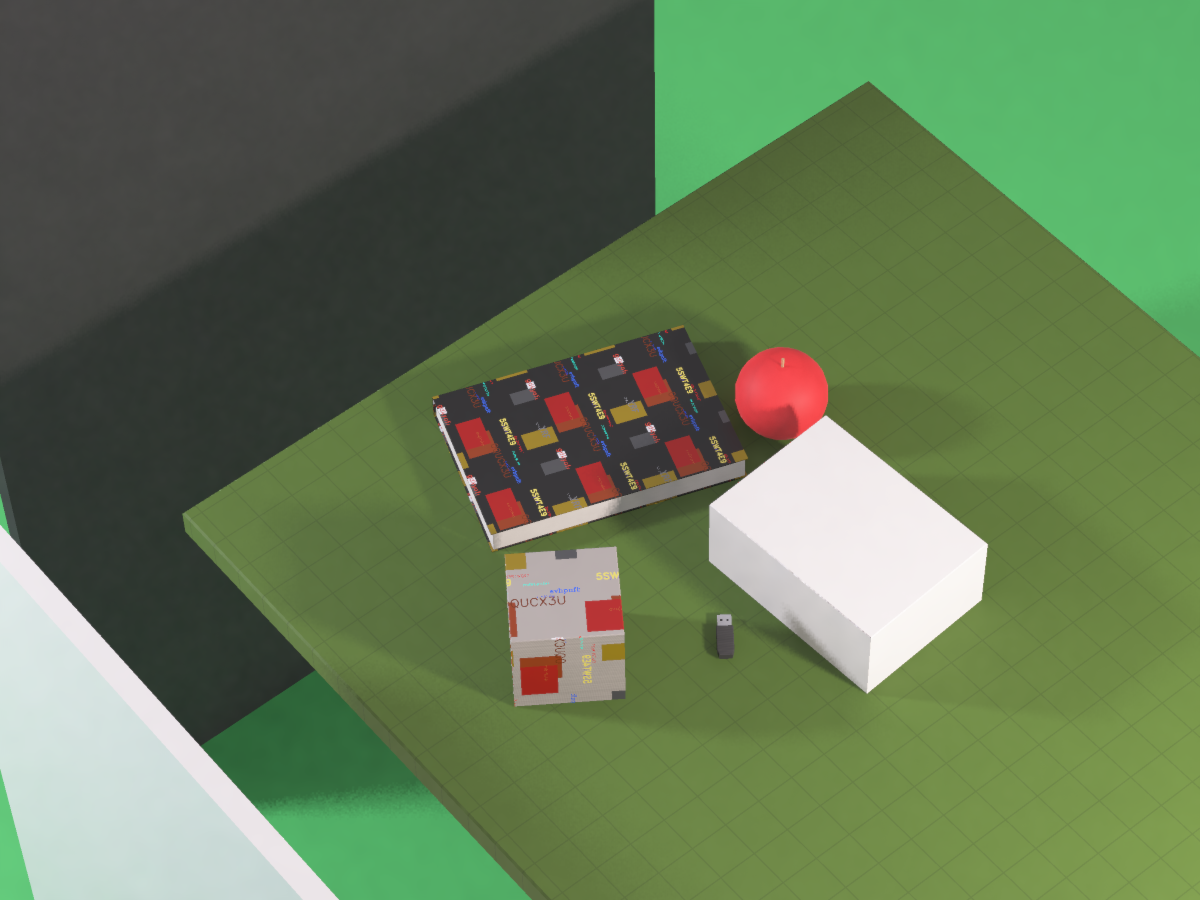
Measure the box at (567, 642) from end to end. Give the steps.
Physical span ≈ 12.6 cm
Edges: (561, 550), (571, 701)
Span in the image = √((571 − 561)² + (701 − 550)²) = 151 px
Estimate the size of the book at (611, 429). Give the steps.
Physical span ≈ 23.6 cm
Edges: (459, 475), (718, 398)
Span in the image = √((718 − 459)² + (475 − 398)²) = 270 px
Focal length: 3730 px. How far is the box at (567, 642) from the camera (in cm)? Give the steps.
Depth = focal length × physical span ÷ span in the image = 3730 × 12.6 ÷ 151 = 311.2 cm
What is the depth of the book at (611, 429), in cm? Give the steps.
Depth = focal length × physical span ÷ span in the image = 3730 × 23.6 ÷ 270 = 326.0 cm
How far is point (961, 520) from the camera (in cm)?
317.6
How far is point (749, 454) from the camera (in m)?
3.22
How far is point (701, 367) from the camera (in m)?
3.25
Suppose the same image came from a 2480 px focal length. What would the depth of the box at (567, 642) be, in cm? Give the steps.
Depth = focal length × physical span ÷ span in the image = 2480 × 12.6 ÷ 151 = 206.9 cm
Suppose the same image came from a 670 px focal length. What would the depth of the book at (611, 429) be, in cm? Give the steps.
Depth = focal length × physical span ÷ span in the image = 670 × 23.6 ÷ 270 = 58.6 cm
